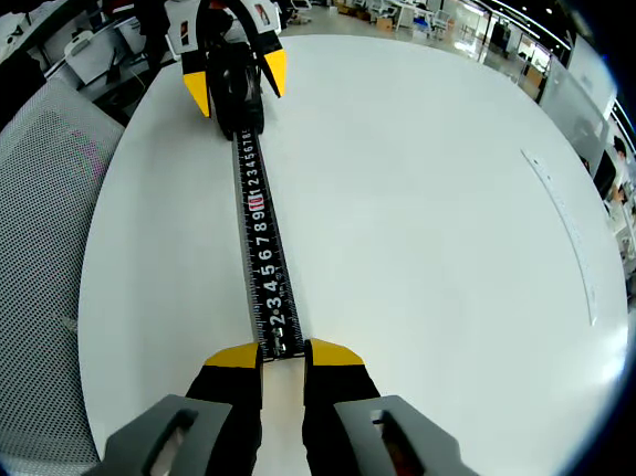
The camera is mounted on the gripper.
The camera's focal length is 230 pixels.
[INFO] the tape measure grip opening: 24 mm.
